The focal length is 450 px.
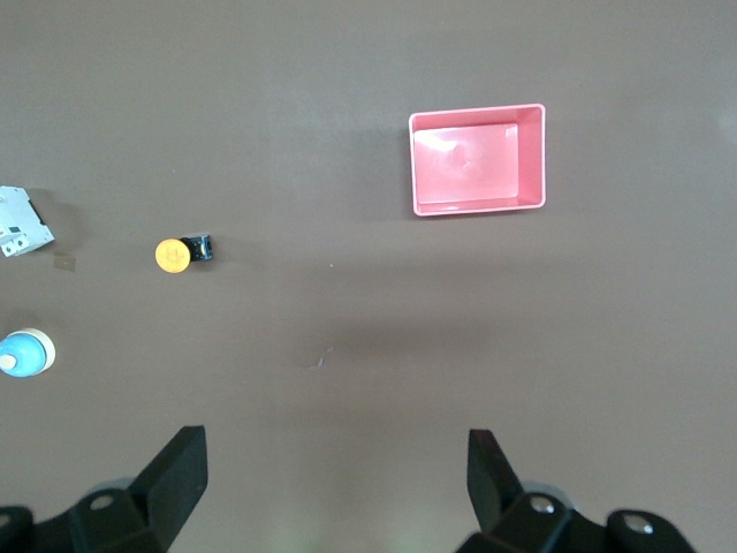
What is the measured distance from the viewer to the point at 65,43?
1.750 feet

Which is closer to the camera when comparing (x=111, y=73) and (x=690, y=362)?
(x=111, y=73)

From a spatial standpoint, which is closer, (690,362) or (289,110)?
(289,110)

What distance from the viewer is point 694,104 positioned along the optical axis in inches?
20.89

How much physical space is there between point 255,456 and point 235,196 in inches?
14.42

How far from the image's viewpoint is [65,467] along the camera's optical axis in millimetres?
645

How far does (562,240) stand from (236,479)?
561 mm

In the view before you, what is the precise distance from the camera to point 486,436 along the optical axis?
140 mm

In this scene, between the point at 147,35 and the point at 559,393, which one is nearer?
the point at 147,35

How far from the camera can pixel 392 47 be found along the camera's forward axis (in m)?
0.526

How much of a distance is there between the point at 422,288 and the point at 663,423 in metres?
0.388

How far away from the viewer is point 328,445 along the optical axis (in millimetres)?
629

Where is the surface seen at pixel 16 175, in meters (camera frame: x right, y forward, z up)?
(-0.454, 0.565, 0.131)

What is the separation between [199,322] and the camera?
0.598 metres

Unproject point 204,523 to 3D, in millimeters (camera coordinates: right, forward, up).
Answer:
(-249, 659, -366)

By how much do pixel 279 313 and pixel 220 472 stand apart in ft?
0.847

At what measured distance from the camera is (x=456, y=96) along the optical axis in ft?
1.756

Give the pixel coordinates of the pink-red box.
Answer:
[477, 161]
